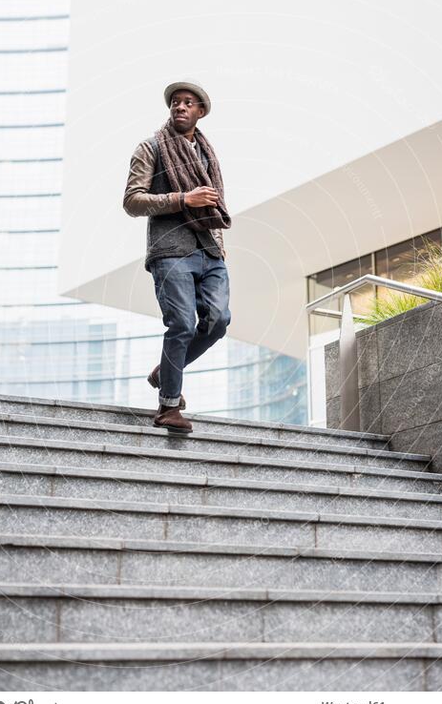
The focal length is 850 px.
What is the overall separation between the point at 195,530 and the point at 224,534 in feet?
0.40

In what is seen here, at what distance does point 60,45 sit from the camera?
93.9 feet

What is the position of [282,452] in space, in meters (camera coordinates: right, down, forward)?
(0.30, 0.50, 4.20)

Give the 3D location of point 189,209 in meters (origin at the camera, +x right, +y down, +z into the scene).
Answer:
(-0.16, -0.71, 4.18)

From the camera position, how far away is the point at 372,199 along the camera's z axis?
390 inches

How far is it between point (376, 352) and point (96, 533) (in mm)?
2874

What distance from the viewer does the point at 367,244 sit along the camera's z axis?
37.9ft

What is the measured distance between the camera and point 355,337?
5.64 meters

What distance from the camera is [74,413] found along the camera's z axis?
4146 millimetres

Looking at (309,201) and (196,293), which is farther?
(309,201)

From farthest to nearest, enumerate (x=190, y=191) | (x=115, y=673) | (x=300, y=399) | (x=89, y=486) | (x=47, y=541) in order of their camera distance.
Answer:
(x=300, y=399), (x=190, y=191), (x=89, y=486), (x=47, y=541), (x=115, y=673)

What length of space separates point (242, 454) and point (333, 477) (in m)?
0.44

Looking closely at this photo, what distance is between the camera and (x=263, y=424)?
455cm

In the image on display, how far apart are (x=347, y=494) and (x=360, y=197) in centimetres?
668

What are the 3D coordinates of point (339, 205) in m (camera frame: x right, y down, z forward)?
(1.42, -1.76, 10.14)

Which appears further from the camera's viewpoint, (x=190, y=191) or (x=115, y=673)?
(x=190, y=191)

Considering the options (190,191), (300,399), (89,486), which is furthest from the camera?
(300,399)

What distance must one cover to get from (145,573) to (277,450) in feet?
4.87

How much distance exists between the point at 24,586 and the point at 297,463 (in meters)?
1.76

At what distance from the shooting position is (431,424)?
4.81 meters

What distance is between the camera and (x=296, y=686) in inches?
98.1

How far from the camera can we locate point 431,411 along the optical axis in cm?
483

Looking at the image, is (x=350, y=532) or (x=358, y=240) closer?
(x=350, y=532)
